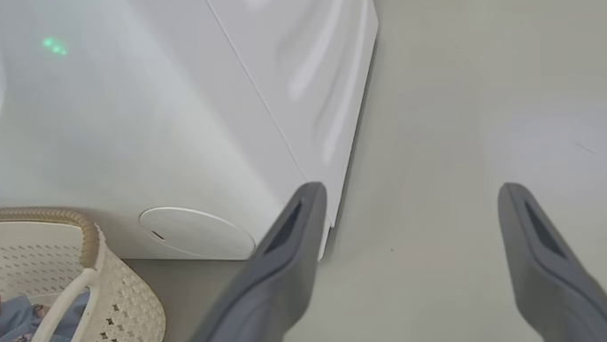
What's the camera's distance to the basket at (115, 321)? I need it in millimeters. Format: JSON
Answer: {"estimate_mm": 408}
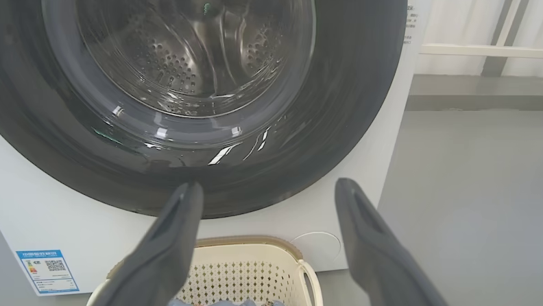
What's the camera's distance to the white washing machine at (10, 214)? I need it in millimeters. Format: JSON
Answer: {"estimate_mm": 463}
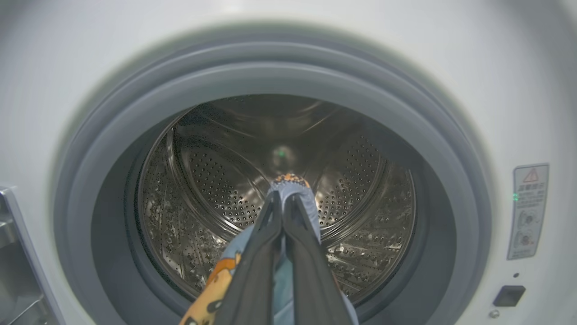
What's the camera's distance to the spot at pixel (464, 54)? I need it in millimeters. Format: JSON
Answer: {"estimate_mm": 104}
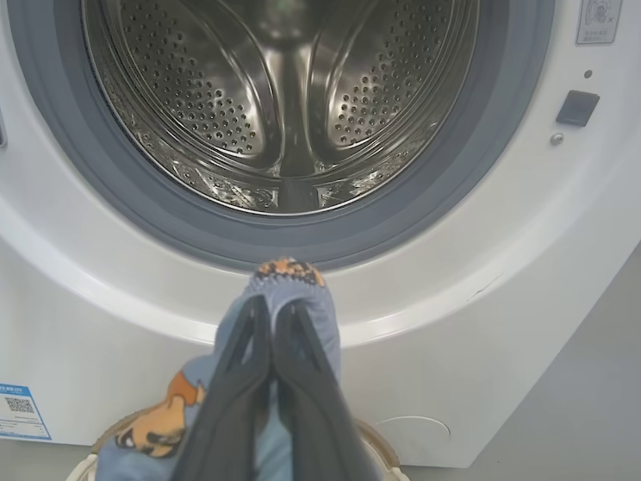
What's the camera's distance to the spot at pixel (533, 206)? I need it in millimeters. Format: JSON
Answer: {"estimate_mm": 325}
